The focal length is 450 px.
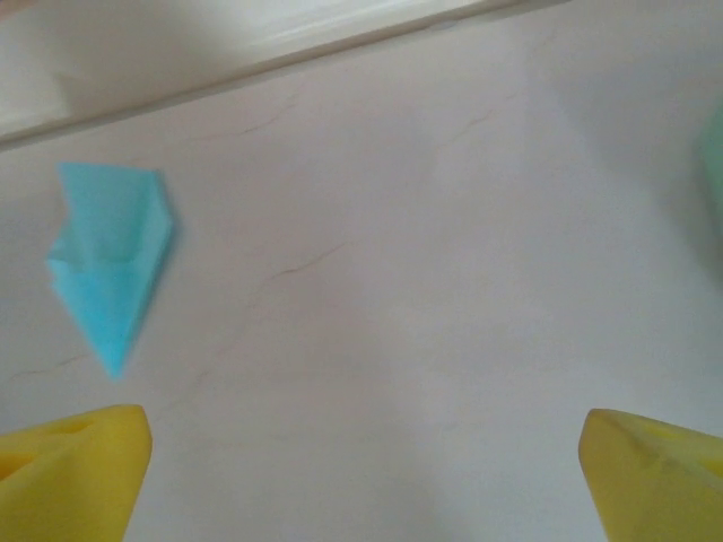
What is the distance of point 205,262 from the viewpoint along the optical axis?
0.375 metres

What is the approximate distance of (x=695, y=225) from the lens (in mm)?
274

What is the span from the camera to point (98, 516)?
79 millimetres

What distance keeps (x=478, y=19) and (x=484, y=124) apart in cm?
13.2

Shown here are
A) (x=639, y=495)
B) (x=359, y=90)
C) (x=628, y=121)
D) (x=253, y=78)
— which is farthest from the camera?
(x=253, y=78)

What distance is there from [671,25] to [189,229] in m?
0.432

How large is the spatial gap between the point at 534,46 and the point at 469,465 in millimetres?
340

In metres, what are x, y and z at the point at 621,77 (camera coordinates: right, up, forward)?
(0.202, 0.150, 0.339)

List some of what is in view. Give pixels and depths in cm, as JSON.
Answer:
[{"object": "plane", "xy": [109, 255], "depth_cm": 39.5}]

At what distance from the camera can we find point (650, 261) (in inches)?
10.72

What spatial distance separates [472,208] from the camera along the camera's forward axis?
325 mm

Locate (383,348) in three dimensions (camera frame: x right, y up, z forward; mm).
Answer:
(16, -52, 297)

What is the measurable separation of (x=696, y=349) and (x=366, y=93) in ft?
1.061

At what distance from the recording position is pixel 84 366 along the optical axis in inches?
14.26

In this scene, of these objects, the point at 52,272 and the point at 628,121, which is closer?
the point at 628,121

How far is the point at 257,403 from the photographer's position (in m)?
0.305

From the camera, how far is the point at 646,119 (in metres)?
0.317

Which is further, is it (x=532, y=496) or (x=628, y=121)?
(x=628, y=121)
